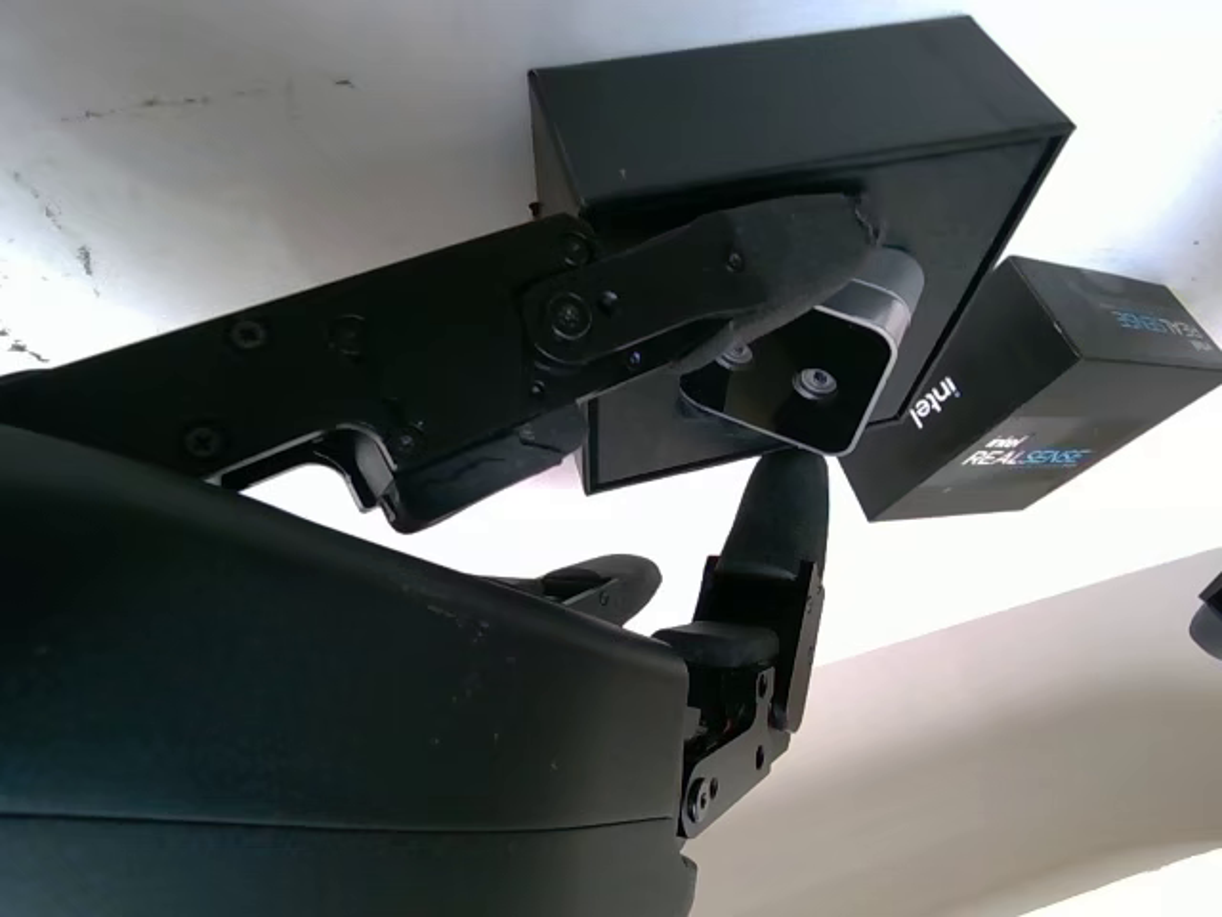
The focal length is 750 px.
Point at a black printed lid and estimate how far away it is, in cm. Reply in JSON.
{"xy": [1033, 383], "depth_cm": 21.0}
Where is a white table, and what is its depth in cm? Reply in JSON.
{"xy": [230, 136], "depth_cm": 12.4}
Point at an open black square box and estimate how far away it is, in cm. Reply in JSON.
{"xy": [764, 136], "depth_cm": 11.9}
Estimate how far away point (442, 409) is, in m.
0.082
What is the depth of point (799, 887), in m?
0.844
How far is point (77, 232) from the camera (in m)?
0.130
